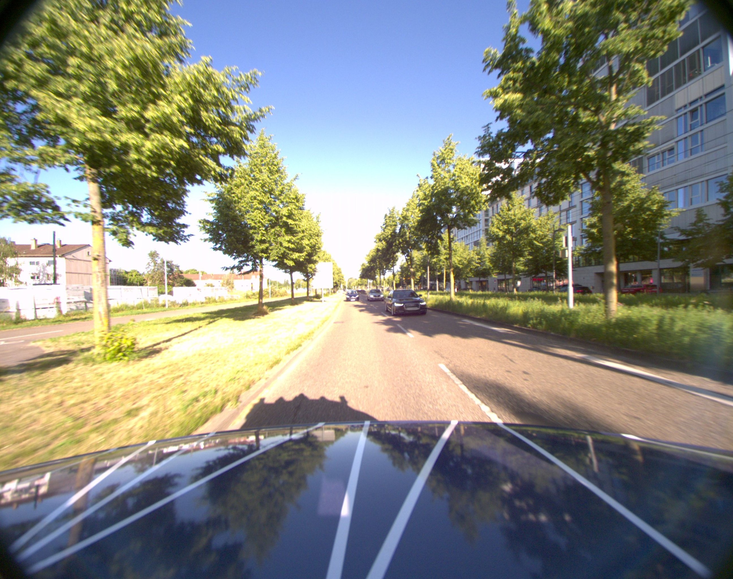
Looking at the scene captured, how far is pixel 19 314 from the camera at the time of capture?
12820 mm

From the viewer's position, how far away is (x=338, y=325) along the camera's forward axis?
1235cm

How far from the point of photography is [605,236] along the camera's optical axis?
6500 mm

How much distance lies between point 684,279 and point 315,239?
4661 centimetres

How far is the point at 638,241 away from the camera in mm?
25549

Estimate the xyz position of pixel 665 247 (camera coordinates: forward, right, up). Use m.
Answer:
(26.09, 30.19, 4.58)

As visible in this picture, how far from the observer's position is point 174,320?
1459 centimetres

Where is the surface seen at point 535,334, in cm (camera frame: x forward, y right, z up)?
(741, 483, -122)

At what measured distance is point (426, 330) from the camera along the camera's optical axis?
32.0 ft

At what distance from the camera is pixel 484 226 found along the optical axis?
76.2 meters

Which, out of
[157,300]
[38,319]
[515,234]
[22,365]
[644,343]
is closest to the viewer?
[644,343]

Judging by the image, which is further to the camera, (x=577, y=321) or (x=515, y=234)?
(x=515, y=234)

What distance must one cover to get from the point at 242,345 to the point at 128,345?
268 centimetres

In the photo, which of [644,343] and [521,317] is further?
[521,317]

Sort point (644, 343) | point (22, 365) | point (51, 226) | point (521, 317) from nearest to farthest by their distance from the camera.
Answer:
point (644, 343) < point (51, 226) < point (22, 365) < point (521, 317)

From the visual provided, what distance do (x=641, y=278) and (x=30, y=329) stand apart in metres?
62.5

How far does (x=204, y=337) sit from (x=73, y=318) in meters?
12.5

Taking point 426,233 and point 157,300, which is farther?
point 157,300

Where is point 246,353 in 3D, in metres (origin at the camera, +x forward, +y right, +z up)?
(6.92, -3.28, -1.64)

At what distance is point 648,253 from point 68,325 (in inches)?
1750

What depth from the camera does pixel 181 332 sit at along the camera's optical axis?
10.9 meters

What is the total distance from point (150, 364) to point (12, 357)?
4.51m

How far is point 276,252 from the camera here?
15.8 m
